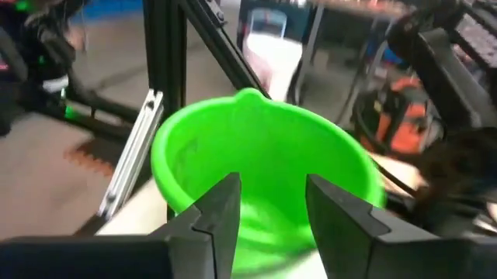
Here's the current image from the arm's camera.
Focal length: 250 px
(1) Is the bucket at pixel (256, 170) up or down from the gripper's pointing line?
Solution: The gripper should go down.
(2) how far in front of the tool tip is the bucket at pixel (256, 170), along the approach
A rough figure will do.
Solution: 15 centimetres along the approach axis.
